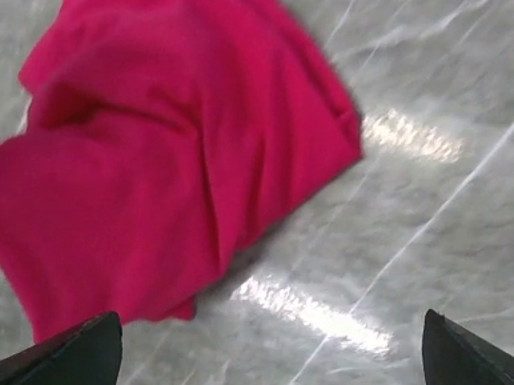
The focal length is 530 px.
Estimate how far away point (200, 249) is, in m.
0.280
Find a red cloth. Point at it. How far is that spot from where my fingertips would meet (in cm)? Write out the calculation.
Where the fingertips would meet: at (268, 325), depth ≈ 14.9 cm
Red cloth: at (189, 115), depth ≈ 26.0 cm
Ahead = object depth - fingertip depth = 26.0 - 14.9 = 11.1 cm
Right of the fingertips ≈ -4.3 cm
Down from the fingertips ≈ -9.0 cm
Total distance = √(ahead² + right² + down²) = √(11.1² + (-4.3)² + (-9.0)²) = 14.9 cm
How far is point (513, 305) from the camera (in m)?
0.245
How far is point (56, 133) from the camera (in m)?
0.261
